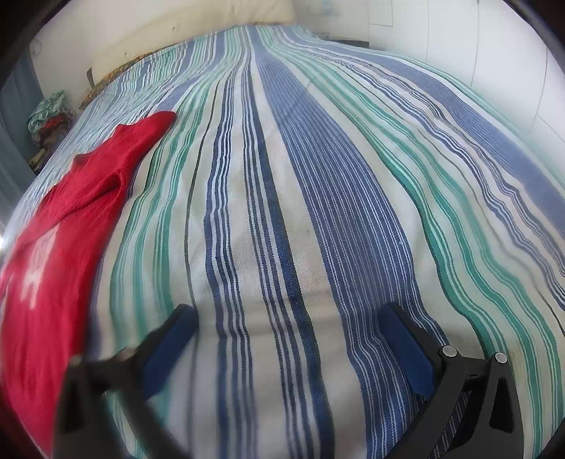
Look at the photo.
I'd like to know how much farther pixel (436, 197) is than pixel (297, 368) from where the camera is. 3.7 centimetres
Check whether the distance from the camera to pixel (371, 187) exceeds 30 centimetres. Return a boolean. false
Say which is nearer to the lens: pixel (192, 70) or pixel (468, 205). pixel (468, 205)
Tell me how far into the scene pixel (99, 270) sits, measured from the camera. 11.7 centimetres
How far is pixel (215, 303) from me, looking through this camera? 10.1 centimetres
